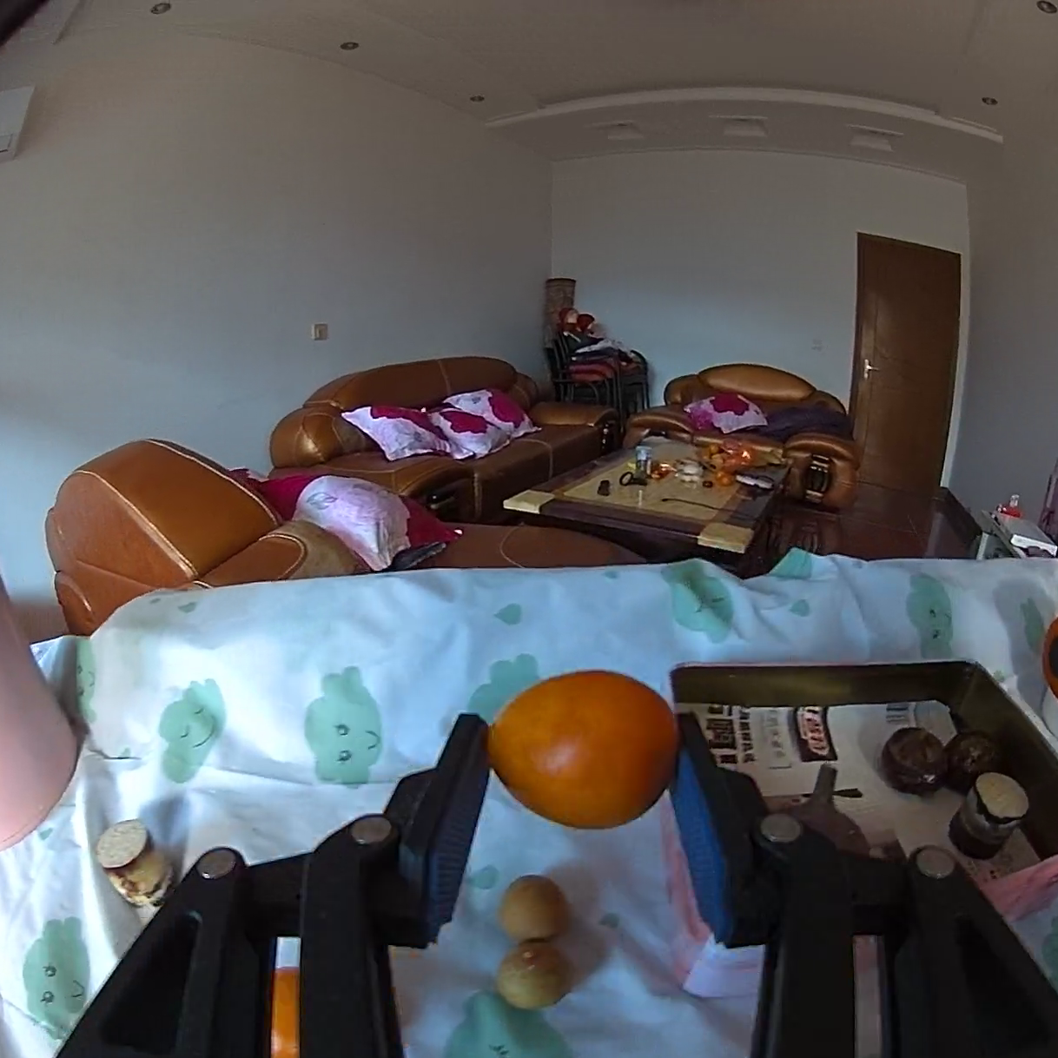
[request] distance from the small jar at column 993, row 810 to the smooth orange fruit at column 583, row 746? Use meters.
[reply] 0.212 metres
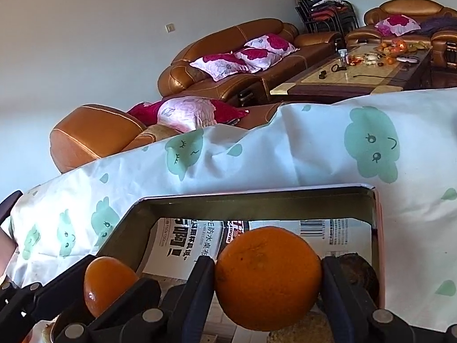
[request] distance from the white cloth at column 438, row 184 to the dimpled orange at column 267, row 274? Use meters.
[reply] 0.162 metres
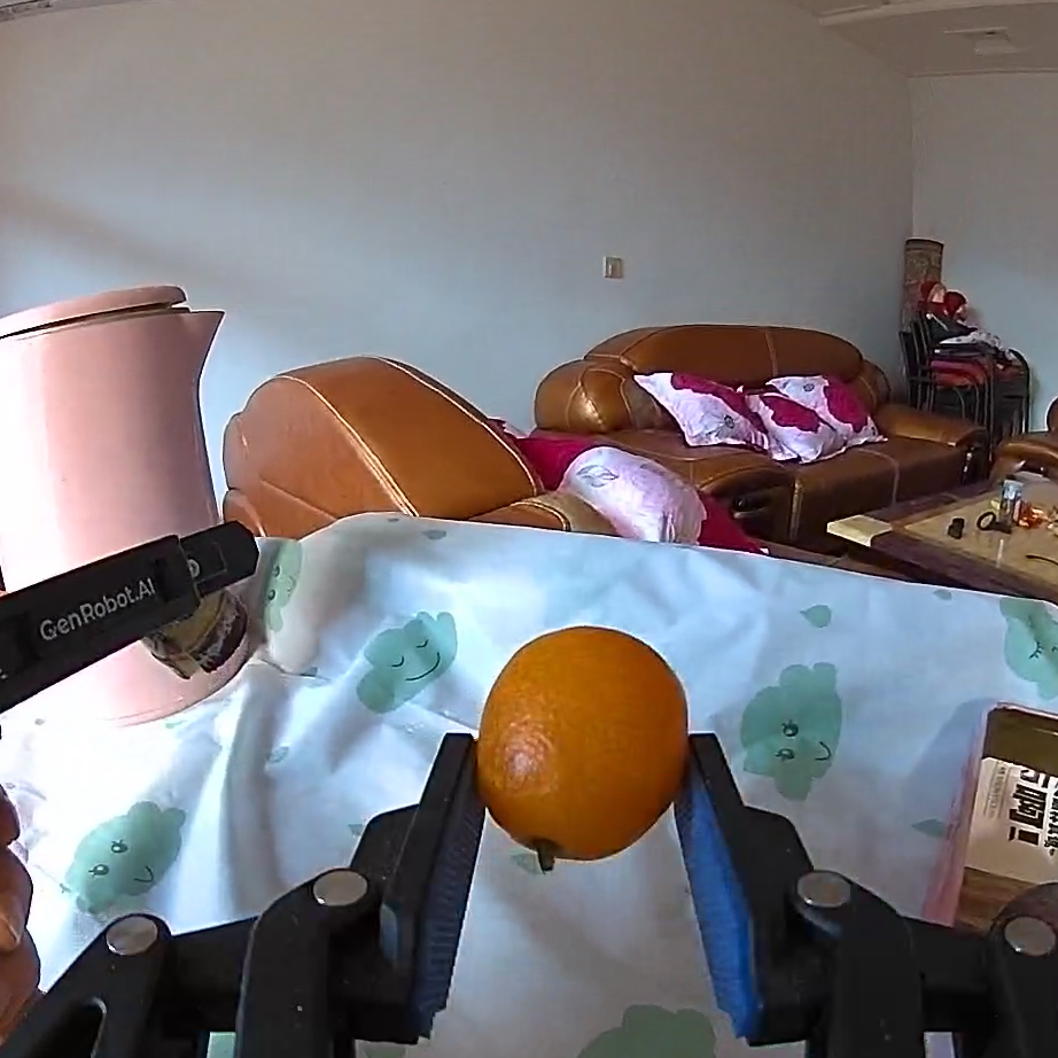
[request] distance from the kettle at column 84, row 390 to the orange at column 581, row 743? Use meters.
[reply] 0.295 metres
